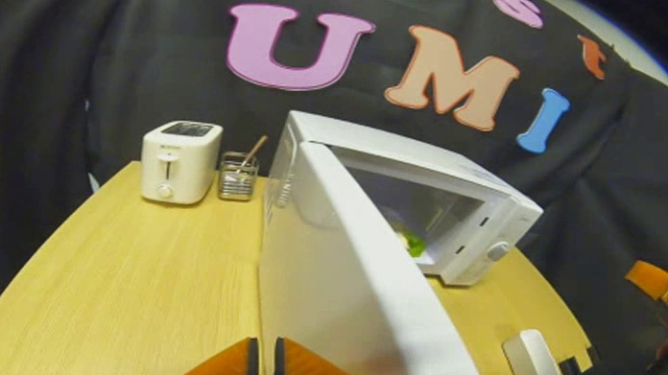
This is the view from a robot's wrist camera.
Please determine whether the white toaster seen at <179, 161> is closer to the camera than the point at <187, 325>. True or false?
False

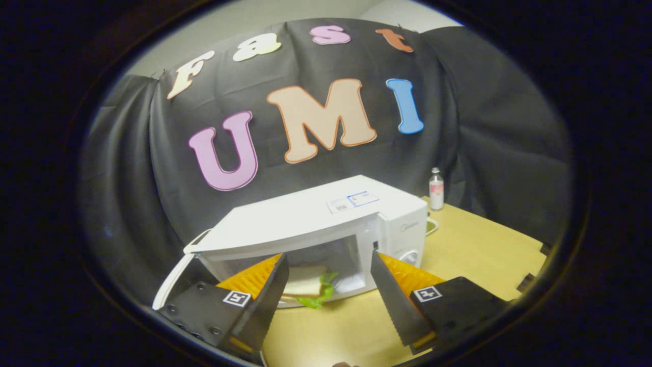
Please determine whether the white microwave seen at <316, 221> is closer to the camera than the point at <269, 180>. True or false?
True

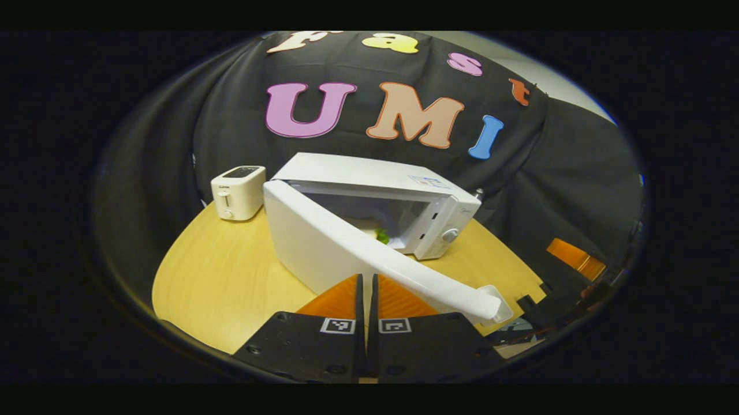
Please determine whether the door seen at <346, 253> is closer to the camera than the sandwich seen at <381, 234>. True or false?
True

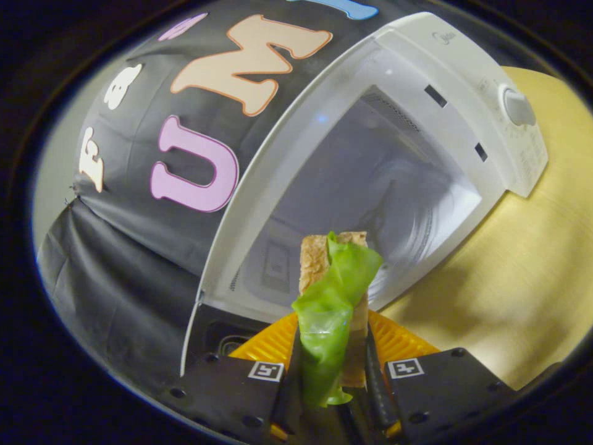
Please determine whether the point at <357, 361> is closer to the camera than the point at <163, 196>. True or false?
True

